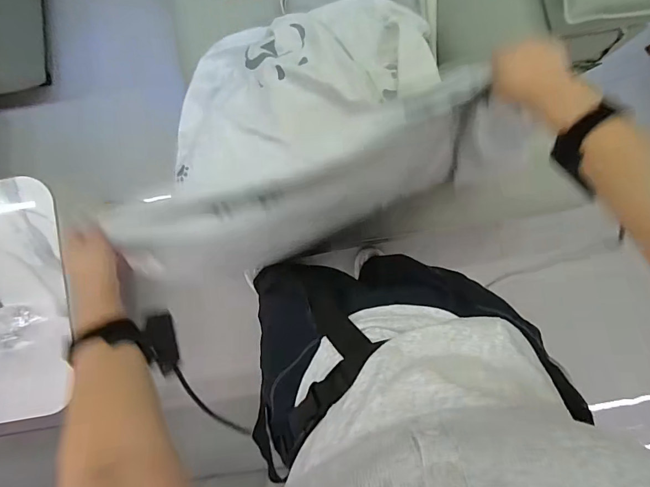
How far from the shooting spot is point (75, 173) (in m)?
1.49

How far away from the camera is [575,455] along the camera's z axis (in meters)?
0.18

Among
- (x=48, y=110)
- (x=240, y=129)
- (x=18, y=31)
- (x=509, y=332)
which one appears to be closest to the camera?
(x=509, y=332)

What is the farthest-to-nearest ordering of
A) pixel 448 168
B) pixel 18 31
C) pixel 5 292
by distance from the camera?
1. pixel 18 31
2. pixel 5 292
3. pixel 448 168

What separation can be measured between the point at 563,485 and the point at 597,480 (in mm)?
14

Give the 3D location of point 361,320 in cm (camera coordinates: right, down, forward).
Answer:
(3.8, 7.6, 40.4)

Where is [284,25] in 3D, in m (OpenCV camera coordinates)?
(-0.080, -0.439, 0.770)

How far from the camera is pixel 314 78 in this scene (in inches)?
29.48

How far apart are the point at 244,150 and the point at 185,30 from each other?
0.42 meters

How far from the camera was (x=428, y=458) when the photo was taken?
0.20 m

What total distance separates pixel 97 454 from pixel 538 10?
33.35 inches

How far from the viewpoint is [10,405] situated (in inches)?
40.39

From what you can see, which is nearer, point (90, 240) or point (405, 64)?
point (90, 240)

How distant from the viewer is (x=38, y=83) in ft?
4.29

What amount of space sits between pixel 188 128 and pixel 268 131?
220 mm

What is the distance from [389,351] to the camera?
1.109 ft

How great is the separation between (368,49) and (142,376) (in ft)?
2.15

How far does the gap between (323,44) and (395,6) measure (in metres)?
0.16

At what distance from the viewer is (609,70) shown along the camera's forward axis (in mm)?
1265

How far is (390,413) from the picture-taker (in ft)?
0.96

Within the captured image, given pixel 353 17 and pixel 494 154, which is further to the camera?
pixel 353 17

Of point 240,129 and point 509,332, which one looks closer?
point 509,332

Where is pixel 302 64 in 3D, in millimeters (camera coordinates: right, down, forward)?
(-43, -350, 752)
